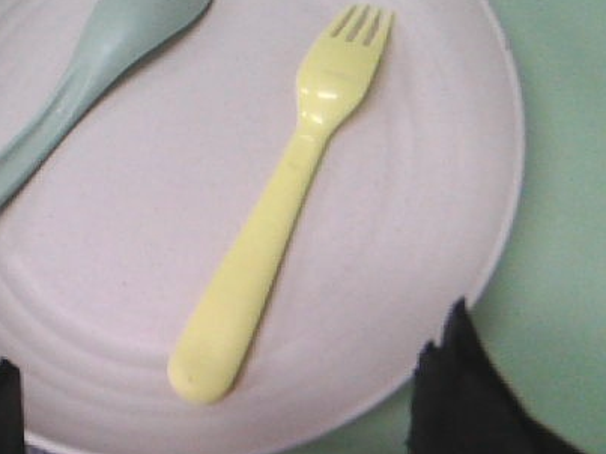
**Question:** Q: lateral offset of the fork at (339, 66) from the end effector's fingertips.
**Answer:** The lateral move that lines the hand up with the fork at (339, 66) is 4.8 cm right.

**Question:** Q: lateral offset of the plate at (81, 284) from the end effector's fingertips.
**Answer:** The lateral move that lines the hand up with the plate at (81, 284) is 4.4 cm left.

**Question:** how far is the plate at (81, 284) in front of gripper along the direction its pointing
**Answer:** Counting only the direction the gripper points, the plate at (81, 284) is ahead of the jaw tips by 13.9 cm.

